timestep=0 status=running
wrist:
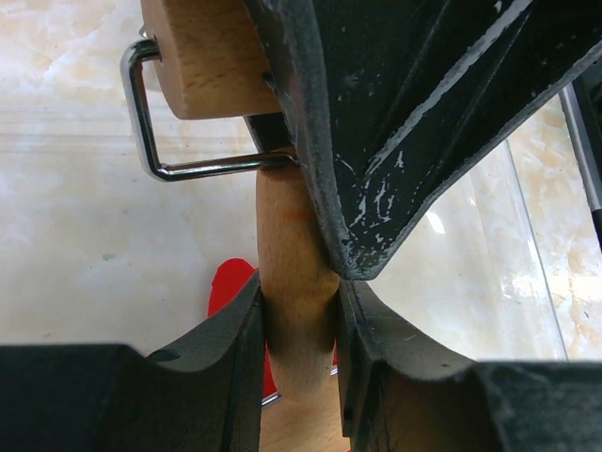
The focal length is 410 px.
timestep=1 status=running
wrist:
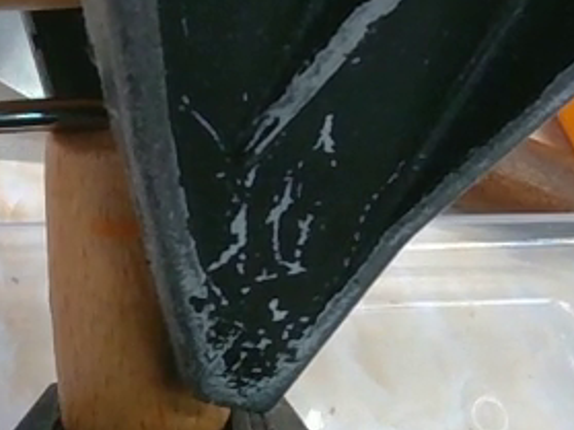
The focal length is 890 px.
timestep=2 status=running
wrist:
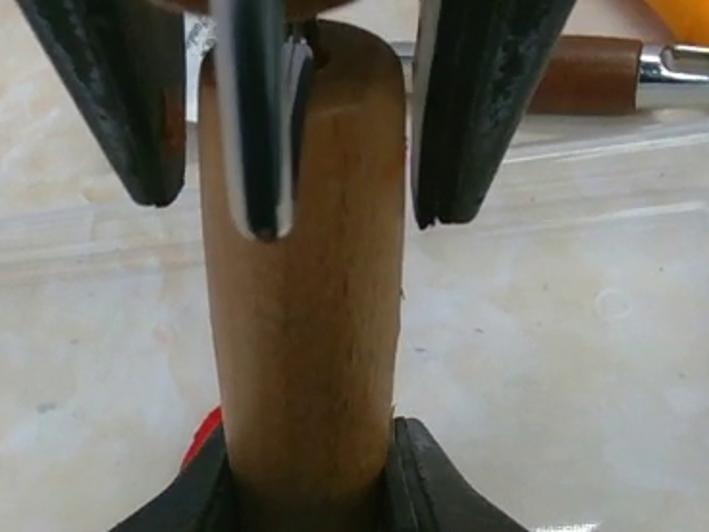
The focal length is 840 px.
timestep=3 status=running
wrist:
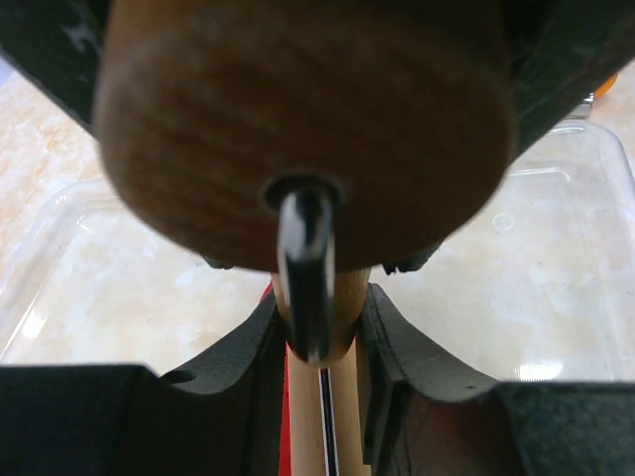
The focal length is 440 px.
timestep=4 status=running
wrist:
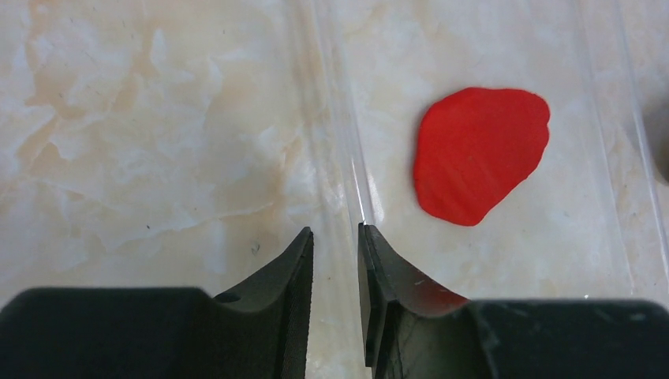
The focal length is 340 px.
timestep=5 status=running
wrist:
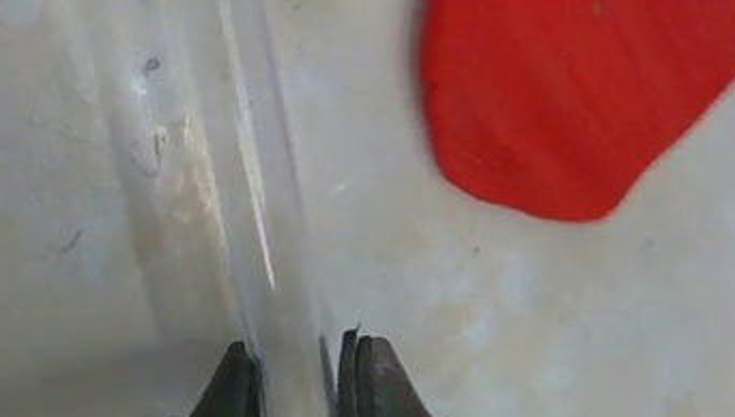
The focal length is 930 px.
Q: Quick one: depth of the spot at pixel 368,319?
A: Roughly 16.7 cm
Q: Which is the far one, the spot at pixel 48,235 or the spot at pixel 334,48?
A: The spot at pixel 334,48
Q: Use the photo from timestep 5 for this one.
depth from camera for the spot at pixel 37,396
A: Roughly 13.5 cm
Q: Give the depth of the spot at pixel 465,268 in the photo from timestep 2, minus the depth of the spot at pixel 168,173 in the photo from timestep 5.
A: 12.5 cm
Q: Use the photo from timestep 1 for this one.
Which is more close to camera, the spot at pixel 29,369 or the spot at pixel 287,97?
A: The spot at pixel 287,97
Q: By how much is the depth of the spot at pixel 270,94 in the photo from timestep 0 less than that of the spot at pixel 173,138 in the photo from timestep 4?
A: 8.2 cm
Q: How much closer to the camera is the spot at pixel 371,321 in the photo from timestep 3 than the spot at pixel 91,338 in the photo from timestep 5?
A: 2.5 cm
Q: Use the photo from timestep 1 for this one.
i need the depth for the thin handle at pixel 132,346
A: Roughly 10.5 cm
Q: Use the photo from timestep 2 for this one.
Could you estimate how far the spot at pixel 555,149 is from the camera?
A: Roughly 29.4 cm
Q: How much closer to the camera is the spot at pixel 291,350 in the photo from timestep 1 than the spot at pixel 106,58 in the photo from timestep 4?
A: 4.2 cm
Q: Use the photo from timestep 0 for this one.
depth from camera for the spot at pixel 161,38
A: Roughly 6.9 cm
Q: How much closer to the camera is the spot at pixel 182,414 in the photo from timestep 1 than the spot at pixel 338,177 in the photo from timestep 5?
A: 5.1 cm
